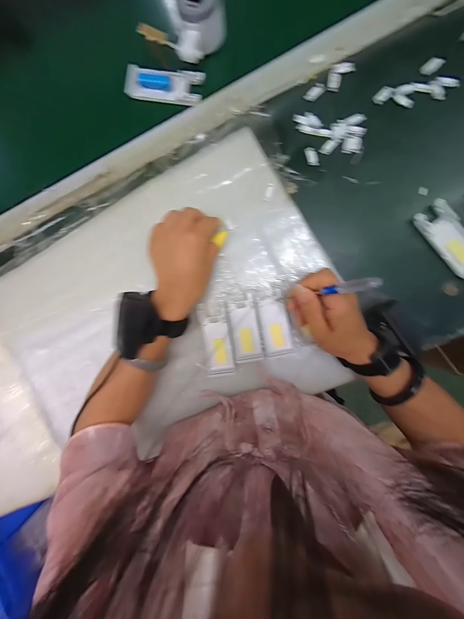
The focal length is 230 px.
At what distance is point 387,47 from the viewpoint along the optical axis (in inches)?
12.07

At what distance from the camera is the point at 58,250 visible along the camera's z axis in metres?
0.365

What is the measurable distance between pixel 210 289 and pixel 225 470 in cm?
21.7

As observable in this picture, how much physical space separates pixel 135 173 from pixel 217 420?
368mm

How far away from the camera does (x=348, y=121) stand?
0.318 meters

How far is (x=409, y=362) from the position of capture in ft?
0.957

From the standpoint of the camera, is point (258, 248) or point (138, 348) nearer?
point (138, 348)

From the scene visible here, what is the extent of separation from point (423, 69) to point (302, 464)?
51.3cm

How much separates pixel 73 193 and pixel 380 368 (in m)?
0.485

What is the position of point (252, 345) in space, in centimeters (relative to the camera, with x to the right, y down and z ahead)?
(2.9, 5.1, 33.3)

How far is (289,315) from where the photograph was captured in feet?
1.074

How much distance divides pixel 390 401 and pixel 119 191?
469 mm

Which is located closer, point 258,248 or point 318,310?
point 318,310

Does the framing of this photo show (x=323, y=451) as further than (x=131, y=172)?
No

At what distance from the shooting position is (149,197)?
0.349 m

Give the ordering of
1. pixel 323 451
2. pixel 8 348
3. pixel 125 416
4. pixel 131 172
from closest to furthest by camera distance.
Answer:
pixel 323 451, pixel 125 416, pixel 131 172, pixel 8 348

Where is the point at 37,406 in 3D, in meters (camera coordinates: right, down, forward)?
(-0.313, 0.156, 0.376)

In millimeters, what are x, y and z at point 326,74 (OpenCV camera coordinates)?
(127, -318, 316)

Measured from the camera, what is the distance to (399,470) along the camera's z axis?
216mm

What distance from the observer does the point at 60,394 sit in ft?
1.211

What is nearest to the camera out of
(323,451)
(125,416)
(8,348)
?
(323,451)

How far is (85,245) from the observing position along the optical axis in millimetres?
362

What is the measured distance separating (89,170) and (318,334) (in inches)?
15.75
